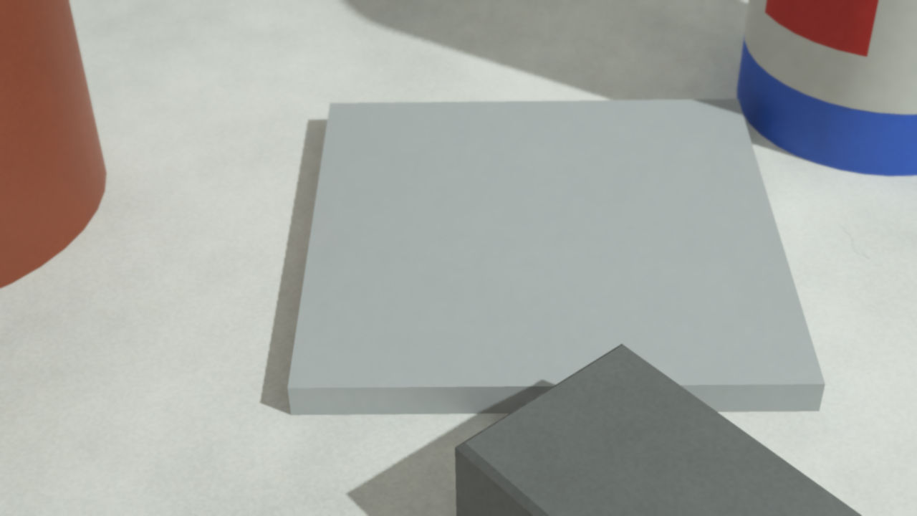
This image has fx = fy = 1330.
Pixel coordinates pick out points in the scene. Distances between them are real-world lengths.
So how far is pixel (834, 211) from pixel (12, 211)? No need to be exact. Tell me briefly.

Around 6 inches, point to point.

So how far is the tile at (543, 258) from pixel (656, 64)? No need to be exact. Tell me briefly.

Around 3 inches, point to point.

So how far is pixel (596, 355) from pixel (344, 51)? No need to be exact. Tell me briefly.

Around 5 inches, point to point.

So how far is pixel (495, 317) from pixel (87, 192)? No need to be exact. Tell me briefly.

Around 3 inches, point to point.

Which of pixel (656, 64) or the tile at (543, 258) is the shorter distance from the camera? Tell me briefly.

the tile at (543, 258)

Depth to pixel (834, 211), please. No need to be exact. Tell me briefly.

The camera is 10 inches from pixel (834, 211).

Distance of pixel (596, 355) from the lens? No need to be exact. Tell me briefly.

Depth: 9 inches.

